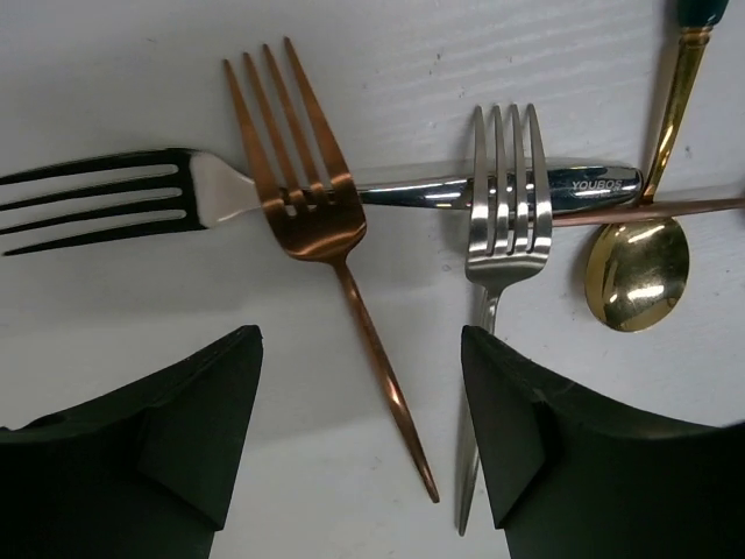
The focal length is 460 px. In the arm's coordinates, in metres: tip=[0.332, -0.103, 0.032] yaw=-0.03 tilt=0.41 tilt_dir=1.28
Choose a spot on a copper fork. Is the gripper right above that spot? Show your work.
Copper fork: at (305, 204)
Spot straight below the gripper: (354, 308)
Gap right in the picture ≈ -0.013 m
Gap up in the picture ≈ 0.042 m
Picture right, in the arm's axes = (cos(yaw), sin(yaw)) = (cos(-0.03), sin(-0.03)) = (1.000, -0.030)
Picture up, in the arm's axes = (-sin(yaw), cos(yaw)) = (0.030, 1.000)
Move = gap right · picture right + gap up · picture up = -0.013 · (1.000, -0.030) + 0.042 · (0.030, 1.000) = (-0.012, 0.042) m
Goal = tip + move = (0.332, -0.103) + (-0.012, 0.042) = (0.320, -0.061) m
Length of the move = √((-0.012)² + 0.042²) = 0.044 m
Lined up (within 0.02 m)? 0.044 ≥ 0.02, so no
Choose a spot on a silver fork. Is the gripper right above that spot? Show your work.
Silver fork: at (508, 221)
Spot straight below the gripper: (354, 308)
Gap right in the picture ≈ 0.049 m
Gap up in the picture ≈ 0.035 m
Picture right, in the arm's axes = (cos(yaw), sin(yaw)) = (cos(-0.03), sin(-0.03)) = (1.000, -0.030)
Picture up, in the arm's axes = (-sin(yaw), cos(yaw)) = (0.030, 1.000)
Move = gap right · picture right + gap up · picture up = 0.049 · (1.000, -0.030) + 0.035 · (0.030, 1.000) = (0.050, 0.034) m
Goal = tip + move = (0.332, -0.103) + (0.050, 0.034) = (0.382, -0.069) m
Length of the move = √(0.050² + 0.034²) = 0.060 m
Lined up (within 0.02 m)? 0.060 ≥ 0.02, so no
